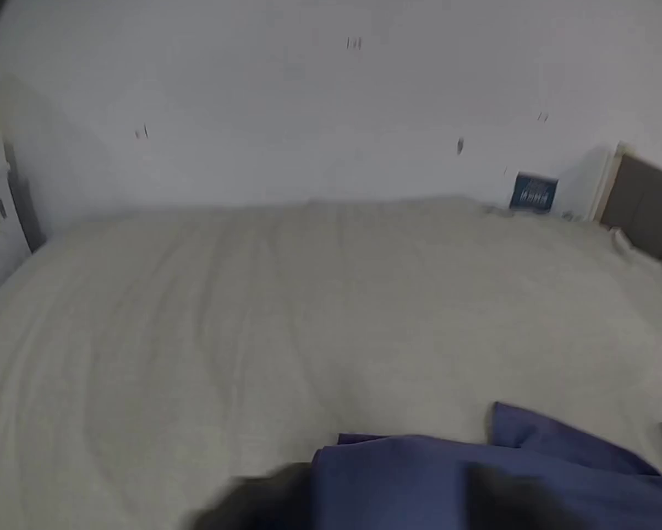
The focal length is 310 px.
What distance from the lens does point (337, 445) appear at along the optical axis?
0.256m

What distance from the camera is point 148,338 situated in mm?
410

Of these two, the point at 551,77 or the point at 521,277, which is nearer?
the point at 521,277

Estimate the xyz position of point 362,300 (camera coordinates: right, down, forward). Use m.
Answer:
(0.047, 0.053, 0.472)

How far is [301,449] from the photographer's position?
0.267 metres

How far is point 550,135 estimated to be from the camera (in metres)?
0.823

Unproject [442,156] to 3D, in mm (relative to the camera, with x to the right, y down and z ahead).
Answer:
(327, -347, 896)

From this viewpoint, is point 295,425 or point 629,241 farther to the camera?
point 629,241

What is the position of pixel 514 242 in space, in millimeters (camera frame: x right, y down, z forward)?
(423, -67, 650)

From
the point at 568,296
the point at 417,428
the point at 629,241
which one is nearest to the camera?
the point at 417,428

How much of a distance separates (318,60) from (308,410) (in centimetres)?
85.9

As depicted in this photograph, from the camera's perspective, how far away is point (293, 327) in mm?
421

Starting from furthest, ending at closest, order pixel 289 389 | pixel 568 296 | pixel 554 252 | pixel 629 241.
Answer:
pixel 629 241 > pixel 554 252 > pixel 568 296 > pixel 289 389

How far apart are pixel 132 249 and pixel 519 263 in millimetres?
876

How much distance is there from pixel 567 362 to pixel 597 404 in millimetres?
77

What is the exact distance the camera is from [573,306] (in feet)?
1.433

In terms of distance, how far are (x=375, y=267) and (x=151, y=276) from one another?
43.3 cm

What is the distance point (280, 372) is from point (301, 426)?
79 mm

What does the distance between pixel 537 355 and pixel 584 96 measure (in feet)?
3.224

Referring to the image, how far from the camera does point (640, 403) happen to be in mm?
251

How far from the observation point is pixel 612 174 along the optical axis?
0.778 metres

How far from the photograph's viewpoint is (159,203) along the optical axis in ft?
3.165

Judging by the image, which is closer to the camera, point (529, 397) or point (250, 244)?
point (529, 397)
